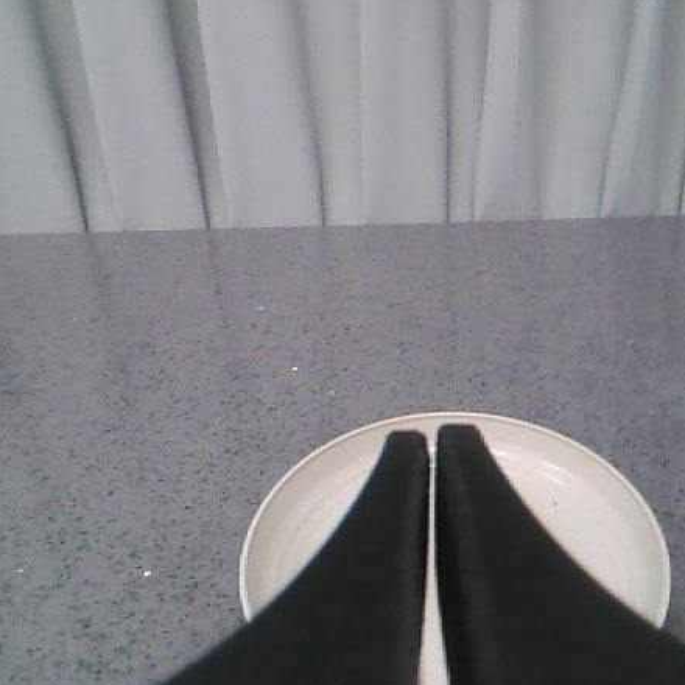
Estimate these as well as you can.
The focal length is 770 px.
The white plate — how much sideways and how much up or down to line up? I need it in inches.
right by 3.2 inches / down by 7.0 inches
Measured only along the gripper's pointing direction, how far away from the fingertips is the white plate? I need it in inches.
about 8.9 inches
